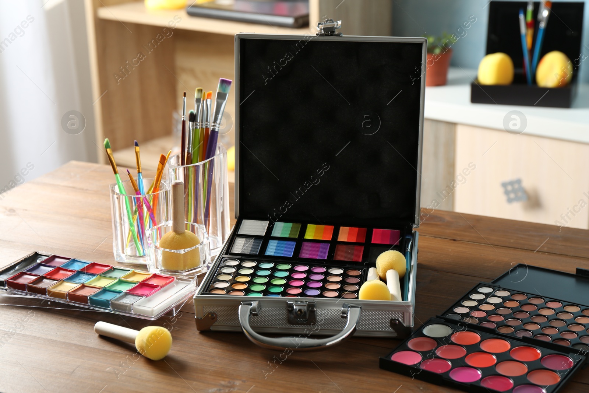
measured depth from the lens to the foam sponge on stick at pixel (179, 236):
1.2 m
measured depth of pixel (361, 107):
1.3 m
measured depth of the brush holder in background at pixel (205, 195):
1.3 m
